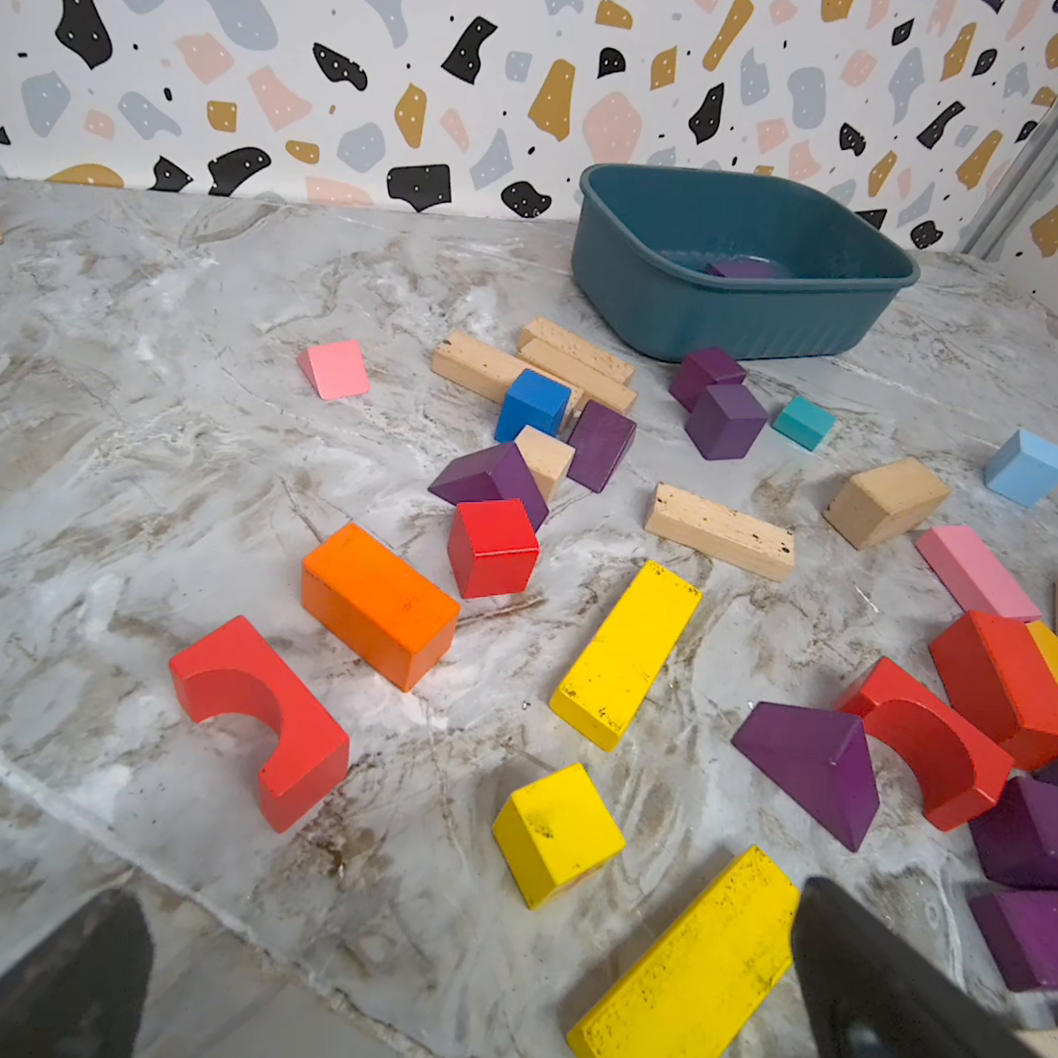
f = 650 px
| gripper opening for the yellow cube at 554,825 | 3.5 centimeters |
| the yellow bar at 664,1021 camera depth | 18.3 centimeters |
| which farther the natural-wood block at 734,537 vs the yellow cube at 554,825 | the natural-wood block |
